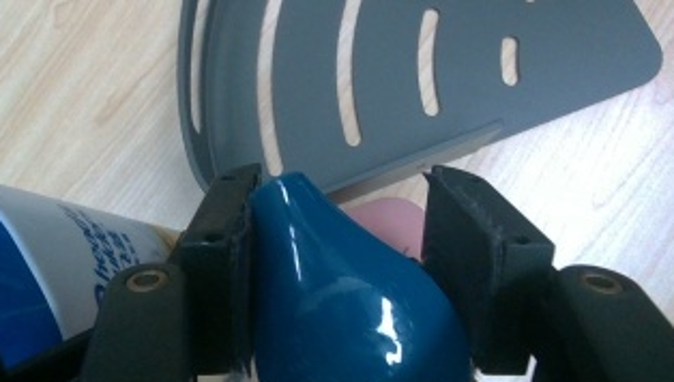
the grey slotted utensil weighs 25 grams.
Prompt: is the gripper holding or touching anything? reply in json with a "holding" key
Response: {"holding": "a glossy blue object with a pointed tip"}

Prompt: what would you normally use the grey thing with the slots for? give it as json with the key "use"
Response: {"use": "flipping or lifting food while cooking"}

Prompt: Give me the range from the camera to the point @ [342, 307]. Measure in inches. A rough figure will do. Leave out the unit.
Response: 3

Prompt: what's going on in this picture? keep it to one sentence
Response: a black gripper is around a shiny blue object with a pointed tip, with a grey slotted utensil head, a white cup-like thing with blue writing and something pinkish nearby on a light wood-look surface.

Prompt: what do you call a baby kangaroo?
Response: a baby kangaroo is called a joey.

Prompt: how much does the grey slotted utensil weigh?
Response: it weighs 25 grams.

